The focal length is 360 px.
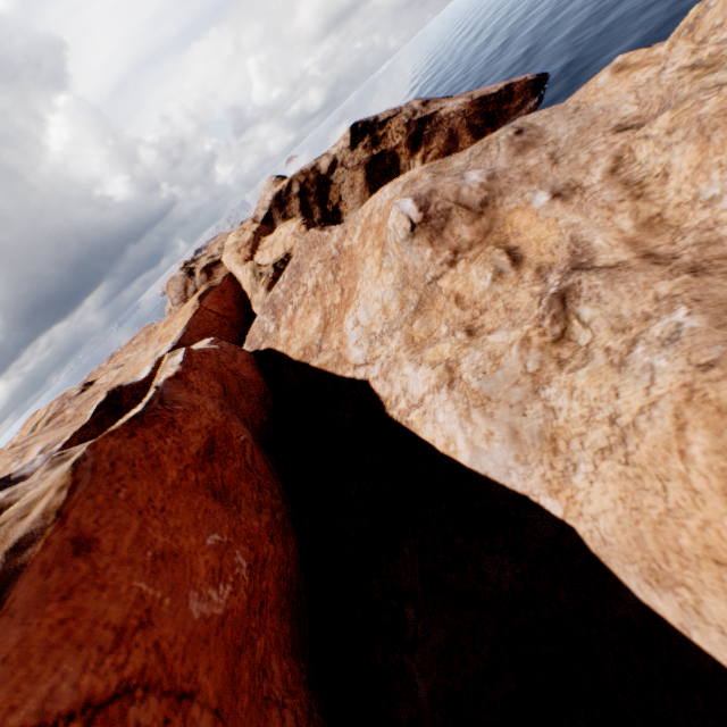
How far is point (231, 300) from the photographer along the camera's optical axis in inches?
1377

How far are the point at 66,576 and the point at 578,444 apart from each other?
1037cm

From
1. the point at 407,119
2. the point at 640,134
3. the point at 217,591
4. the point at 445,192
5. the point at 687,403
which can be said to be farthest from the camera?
the point at 407,119

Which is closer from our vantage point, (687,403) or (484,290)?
(687,403)

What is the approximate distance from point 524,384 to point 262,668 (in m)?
9.50

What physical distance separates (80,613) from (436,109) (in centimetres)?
4920

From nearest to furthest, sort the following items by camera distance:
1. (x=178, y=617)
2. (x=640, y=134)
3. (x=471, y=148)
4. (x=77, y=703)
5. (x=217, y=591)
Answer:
(x=77, y=703) → (x=178, y=617) → (x=217, y=591) → (x=640, y=134) → (x=471, y=148)

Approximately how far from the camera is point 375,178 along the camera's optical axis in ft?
140

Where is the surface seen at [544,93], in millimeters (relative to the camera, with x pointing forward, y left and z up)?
(37875, -18878, 28110)

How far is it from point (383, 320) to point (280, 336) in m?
8.28

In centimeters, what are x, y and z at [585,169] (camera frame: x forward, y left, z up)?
(1265, -773, 674)

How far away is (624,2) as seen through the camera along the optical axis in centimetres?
4094

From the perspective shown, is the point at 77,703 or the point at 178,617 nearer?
the point at 77,703

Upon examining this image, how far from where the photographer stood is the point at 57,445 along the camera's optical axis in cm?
2461

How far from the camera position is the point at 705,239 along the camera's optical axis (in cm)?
919

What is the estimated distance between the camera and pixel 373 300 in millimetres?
17562

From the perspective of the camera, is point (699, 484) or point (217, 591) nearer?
point (699, 484)

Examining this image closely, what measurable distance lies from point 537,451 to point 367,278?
12.0 m

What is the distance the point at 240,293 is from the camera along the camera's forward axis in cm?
3650

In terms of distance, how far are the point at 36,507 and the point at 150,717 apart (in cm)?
400

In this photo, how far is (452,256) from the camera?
570 inches

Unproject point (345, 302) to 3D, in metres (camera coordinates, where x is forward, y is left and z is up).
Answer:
(19.50, 0.94, 3.26)

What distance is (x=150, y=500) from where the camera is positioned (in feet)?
25.6
